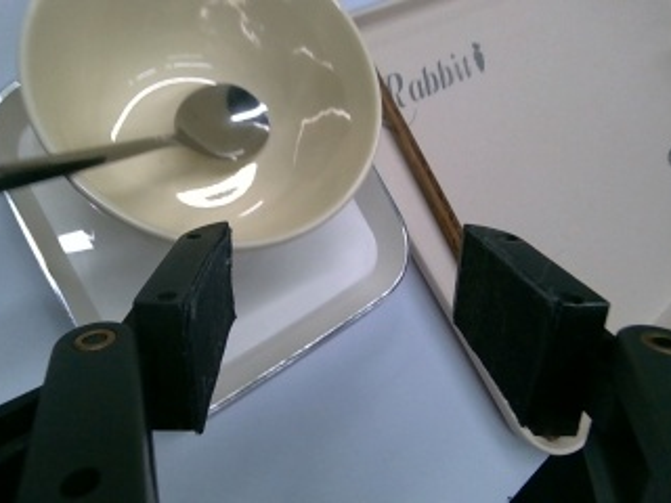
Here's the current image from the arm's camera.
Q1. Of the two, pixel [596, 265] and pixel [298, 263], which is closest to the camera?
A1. pixel [298, 263]

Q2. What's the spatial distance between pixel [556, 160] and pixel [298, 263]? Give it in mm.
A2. 198 mm

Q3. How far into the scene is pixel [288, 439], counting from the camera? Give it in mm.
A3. 200 mm

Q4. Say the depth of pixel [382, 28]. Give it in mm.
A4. 270 mm

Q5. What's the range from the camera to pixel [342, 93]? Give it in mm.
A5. 187 mm

